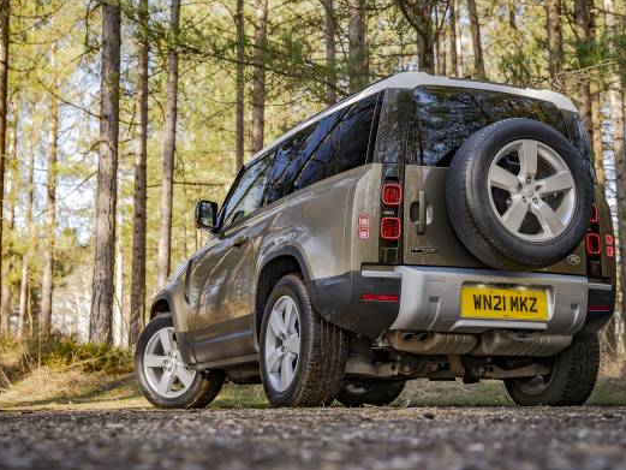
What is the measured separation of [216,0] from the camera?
16653 millimetres

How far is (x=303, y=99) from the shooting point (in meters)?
12.5

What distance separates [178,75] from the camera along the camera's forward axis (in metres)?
15.5

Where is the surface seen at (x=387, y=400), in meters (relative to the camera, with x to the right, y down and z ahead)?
(0.67, 1.48, 7.32)

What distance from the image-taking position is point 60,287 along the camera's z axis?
41.9 m

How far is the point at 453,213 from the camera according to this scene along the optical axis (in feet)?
15.7

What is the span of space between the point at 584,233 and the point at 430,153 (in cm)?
105

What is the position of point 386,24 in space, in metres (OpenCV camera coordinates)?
(1.32, -3.80, 14.77)

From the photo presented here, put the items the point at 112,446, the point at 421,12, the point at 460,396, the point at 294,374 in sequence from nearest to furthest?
the point at 112,446 < the point at 294,374 < the point at 460,396 < the point at 421,12

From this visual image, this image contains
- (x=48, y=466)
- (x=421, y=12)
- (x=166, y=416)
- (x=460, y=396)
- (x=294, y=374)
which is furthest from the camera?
(x=421, y=12)

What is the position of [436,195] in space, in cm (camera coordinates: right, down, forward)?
(74, -24, 490)

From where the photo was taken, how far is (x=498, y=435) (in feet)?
8.99

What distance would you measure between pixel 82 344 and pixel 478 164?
8.30 metres

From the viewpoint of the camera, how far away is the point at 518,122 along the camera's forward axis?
4890 millimetres

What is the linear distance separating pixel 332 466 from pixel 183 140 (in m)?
27.2

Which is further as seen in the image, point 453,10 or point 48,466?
point 453,10

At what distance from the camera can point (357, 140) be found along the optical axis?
5.13 meters

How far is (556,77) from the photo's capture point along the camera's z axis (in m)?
11.1

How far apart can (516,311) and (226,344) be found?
7.64 feet

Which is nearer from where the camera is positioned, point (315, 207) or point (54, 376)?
point (315, 207)

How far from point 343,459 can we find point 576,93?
459 inches

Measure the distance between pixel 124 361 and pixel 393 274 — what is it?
768 centimetres

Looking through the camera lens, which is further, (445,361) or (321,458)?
(445,361)
